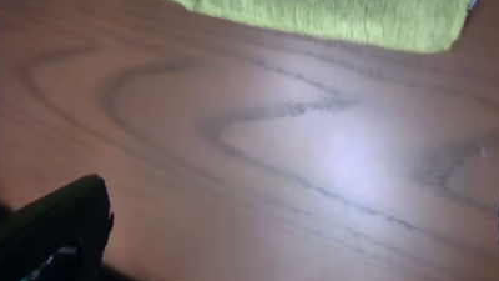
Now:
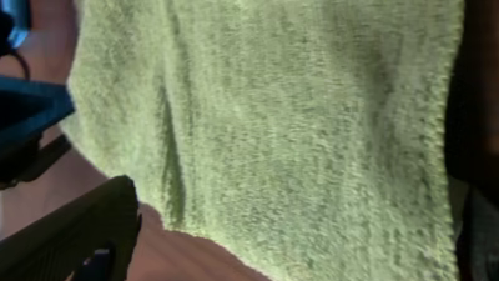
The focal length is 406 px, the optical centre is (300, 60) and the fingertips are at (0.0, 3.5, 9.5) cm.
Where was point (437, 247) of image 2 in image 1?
out of view
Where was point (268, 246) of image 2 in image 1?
[321, 5]
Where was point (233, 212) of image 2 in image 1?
out of view
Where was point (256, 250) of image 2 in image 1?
[306, 10]
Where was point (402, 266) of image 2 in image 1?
out of view
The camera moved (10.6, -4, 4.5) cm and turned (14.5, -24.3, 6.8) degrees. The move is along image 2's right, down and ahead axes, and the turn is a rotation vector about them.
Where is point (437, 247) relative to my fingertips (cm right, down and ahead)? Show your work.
Same point in image 1: out of view, so can't triangulate
Estimated depth: about 9.1 cm
Right of the camera = (x - centre x) * depth / focal length = (437 - 300) * 9.1 / 406 = 3.1 cm
Down from the camera = (y - centre y) * depth / focal length = (247 - 60) * 9.1 / 406 = 4.2 cm
Offset = (right, down, depth) - fingertips = (3.1, 4.2, 9.1) - (0.0, 3.5, 9.5) = (3.1, 0.7, -0.4) cm
Would the fingertips close on that exact spot? maybe
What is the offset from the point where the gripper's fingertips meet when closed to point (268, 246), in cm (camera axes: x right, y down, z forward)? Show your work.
Same point in image 1: (321, 5)
Lens distortion: small
With the camera's turn undone = (321, 5) rotated by (-14.5, 24.3, -6.8) degrees = (508, 96)
Disparity in x = 508 - 268 = 240 px
Pixels from centre = 508 - 300 = 208 px
Depth = (focal length * move right - pixels from centre * move ahead) / disparity = (406 * 10.6 - 208 * 4.5) / 240 = (4303.6 - 936) / 240 = 3367.6 / 240 = 14.0 cm
Right of the camera = (x - centre x) * depth / focal length = (268 - 300) * 14.0 / 406 = -1.1 cm
Down from the camera = (y - centre y) * depth / focal length = (246 - 60) * 14.0 / 406 = 6.4 cm
Offset = (right, down, depth) - fingertips = (-1.1, 6.4, 14.0) - (0.0, 3.5, 9.5) = (-1.1, 2.9, 4.5) cm
Would the fingertips close on that exact spot? no
